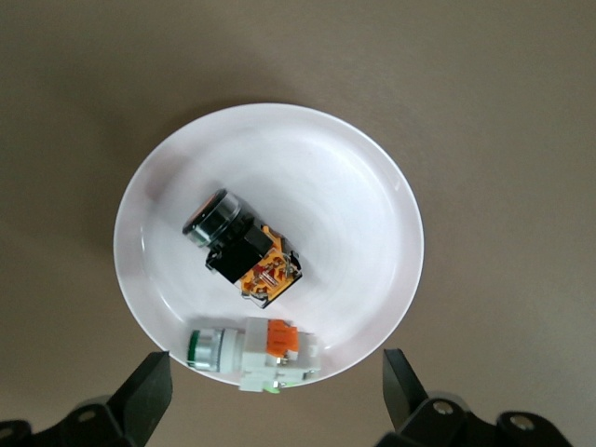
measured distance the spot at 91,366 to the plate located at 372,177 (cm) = 23
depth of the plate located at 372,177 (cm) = 21
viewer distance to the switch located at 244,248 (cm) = 20
